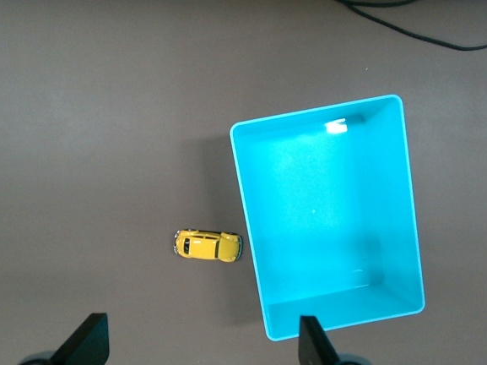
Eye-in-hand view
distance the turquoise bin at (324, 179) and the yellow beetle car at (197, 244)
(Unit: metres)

Approximately 0.240 m.

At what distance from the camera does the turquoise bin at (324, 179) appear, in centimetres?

55.3 cm, roughly.

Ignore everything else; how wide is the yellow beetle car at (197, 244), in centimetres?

It measures about 4.4 cm.

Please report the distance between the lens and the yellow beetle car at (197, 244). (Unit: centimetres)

Looks like 53.1 cm.

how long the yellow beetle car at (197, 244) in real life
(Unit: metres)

Estimated 0.113 m.

